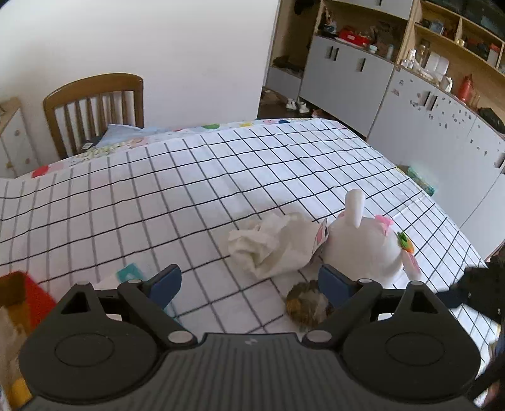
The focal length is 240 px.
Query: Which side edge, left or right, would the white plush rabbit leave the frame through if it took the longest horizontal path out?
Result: left
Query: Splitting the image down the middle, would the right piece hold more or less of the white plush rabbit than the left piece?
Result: more
